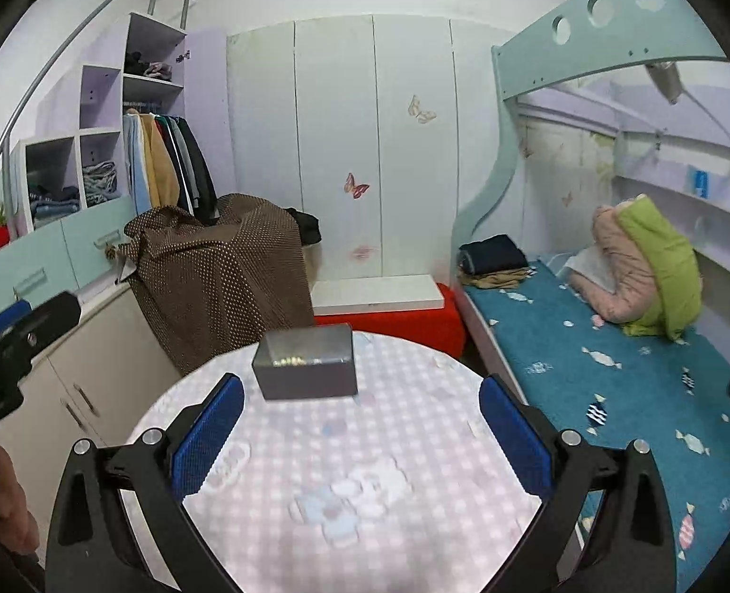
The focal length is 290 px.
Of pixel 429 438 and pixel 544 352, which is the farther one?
pixel 544 352

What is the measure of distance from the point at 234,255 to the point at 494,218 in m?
1.275

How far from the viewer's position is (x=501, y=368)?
888 millimetres

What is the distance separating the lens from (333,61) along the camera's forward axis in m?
1.079

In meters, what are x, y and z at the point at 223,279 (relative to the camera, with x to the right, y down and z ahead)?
(-0.398, -0.048, 0.752)

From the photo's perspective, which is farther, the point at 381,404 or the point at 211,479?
the point at 381,404

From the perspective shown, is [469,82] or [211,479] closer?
[211,479]

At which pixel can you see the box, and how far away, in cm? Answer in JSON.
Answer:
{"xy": [306, 362], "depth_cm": 37.3}

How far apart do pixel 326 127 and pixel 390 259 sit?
761 mm

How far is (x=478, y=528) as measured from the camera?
0.206m

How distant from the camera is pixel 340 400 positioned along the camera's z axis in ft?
1.305

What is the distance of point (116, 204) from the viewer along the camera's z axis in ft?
2.415

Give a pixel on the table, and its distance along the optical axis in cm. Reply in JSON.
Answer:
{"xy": [362, 458], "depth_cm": 30.7}

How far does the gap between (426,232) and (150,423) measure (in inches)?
55.85

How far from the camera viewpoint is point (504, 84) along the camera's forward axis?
1.043m

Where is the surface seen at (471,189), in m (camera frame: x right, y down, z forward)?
(0.548, -0.546, 1.363)

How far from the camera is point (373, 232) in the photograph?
1.483 metres

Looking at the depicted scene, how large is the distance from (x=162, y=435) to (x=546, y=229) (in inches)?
70.92

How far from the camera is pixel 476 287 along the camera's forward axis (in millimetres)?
1284
